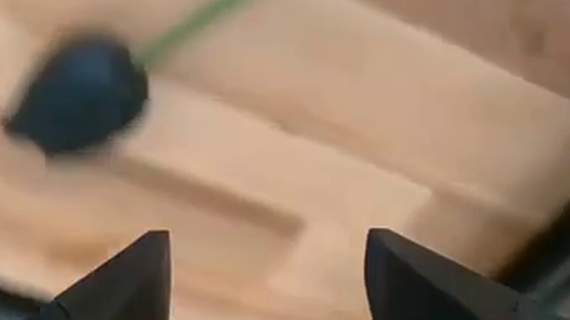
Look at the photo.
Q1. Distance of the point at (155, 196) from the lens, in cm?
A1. 22.4 cm

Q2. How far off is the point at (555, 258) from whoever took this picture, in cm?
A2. 23.4 cm

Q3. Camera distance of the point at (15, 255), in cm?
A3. 24.3 cm

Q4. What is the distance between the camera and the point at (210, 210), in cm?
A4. 23.0 cm

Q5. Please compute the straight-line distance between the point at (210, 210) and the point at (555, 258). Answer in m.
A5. 0.143 m

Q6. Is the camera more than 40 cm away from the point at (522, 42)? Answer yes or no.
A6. no

